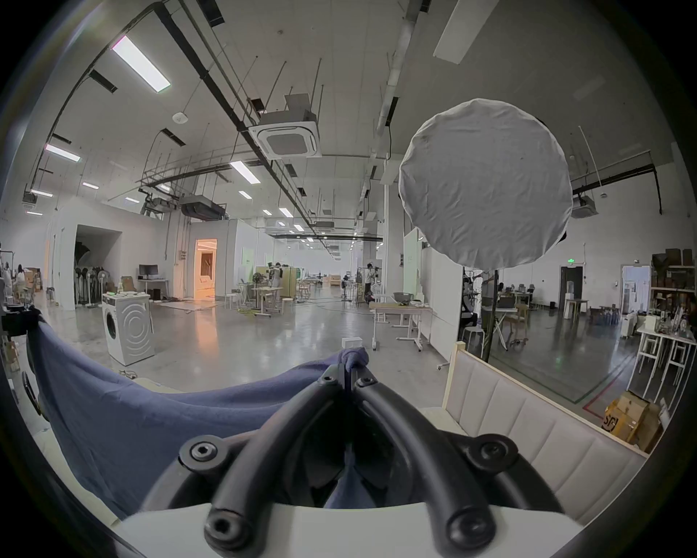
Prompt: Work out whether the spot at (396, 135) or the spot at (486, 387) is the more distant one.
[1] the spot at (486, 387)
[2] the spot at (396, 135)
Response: [2]

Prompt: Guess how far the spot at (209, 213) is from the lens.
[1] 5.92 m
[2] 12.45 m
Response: [1]

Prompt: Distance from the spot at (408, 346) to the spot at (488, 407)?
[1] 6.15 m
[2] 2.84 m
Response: [2]

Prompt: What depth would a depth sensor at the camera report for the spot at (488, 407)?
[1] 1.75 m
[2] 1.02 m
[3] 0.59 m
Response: [3]

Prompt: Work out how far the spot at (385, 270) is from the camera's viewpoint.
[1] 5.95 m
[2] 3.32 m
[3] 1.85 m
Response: [1]

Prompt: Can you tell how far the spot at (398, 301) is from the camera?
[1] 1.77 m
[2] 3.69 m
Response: [2]

